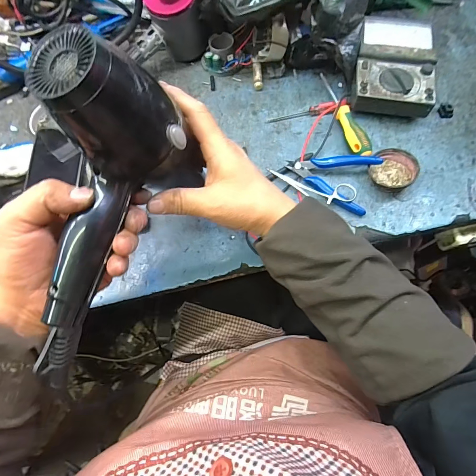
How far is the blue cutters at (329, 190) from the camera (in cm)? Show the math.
Opposite edges: (289, 162), (383, 162)
Actual size ~ 12.9 cm
Apparent size = 383 - 289 = 94 px
Focal length ~ 310 px
Distance = focal length * actual size / apparent size = 310 * 12.9 / 94 = 42.5 cm
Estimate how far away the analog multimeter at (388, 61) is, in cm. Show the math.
Opposite edges: (393, 18), (393, 116)
Actual size ~ 14.9 cm
Apparent size = 116 - 18 = 98 px
Distance = focal length * actual size / apparent size = 310 * 14.9 / 98 = 47.1 cm
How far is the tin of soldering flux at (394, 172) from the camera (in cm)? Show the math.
Opposite edges: (368, 169), (419, 169)
Actual size ~ 7.1 cm
Apparent size = 419 - 368 = 51 px
Distance = focal length * actual size / apparent size = 310 * 7.1 / 51 = 43.2 cm
